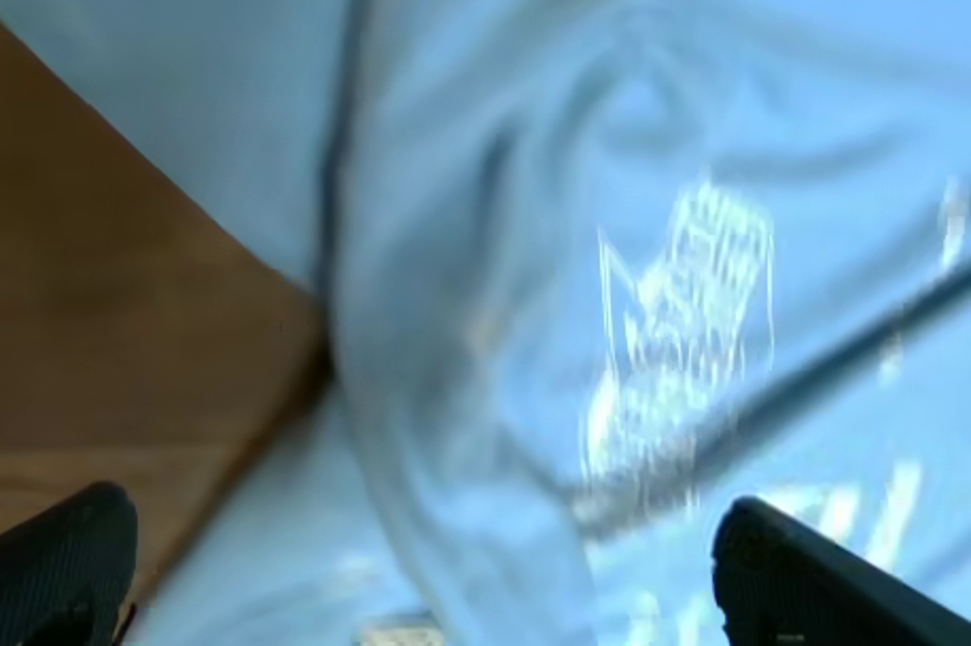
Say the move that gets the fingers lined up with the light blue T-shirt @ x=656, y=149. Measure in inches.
The move is 2.4 inches to the right and 0.9 inches up.

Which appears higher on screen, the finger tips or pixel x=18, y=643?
The finger tips are higher in the photo.

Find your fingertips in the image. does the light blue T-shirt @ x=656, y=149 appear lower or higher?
The light blue T-shirt @ x=656, y=149 is higher in the image.

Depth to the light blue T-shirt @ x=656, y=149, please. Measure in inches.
Around 7.2 inches.

